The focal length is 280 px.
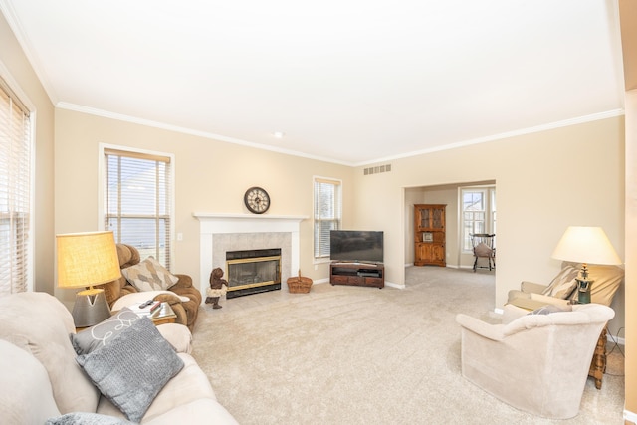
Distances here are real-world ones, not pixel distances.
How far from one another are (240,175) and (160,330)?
123 inches

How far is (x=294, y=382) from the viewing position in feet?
7.57

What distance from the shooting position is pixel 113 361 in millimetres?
1364

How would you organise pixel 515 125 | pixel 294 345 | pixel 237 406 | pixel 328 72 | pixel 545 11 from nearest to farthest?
1. pixel 545 11
2. pixel 237 406
3. pixel 328 72
4. pixel 294 345
5. pixel 515 125

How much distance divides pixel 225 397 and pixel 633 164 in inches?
130

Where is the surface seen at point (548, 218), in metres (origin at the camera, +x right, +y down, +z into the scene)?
(3.04, 0.08, 3.67)

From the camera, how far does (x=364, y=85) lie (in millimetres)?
2658

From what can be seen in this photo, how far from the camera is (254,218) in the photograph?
484cm

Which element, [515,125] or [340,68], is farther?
[515,125]

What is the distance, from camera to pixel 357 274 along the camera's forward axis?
222 inches

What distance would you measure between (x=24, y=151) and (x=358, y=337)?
3.57 metres

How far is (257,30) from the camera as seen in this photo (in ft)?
6.25

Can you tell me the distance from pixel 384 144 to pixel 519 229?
7.72 ft

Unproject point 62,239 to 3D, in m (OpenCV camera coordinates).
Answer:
(-1.69, 0.18, 1.84)

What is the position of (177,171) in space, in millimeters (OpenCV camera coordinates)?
(-2050, -594, 4055)

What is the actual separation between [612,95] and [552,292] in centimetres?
209

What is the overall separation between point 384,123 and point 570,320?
111 inches

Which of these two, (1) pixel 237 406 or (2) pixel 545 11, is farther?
(1) pixel 237 406

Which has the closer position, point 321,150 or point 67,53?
point 67,53

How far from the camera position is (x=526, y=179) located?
12.7 ft

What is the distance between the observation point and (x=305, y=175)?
5566 millimetres

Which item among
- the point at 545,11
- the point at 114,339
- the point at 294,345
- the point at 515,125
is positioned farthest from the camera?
the point at 515,125

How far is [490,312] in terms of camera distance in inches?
162
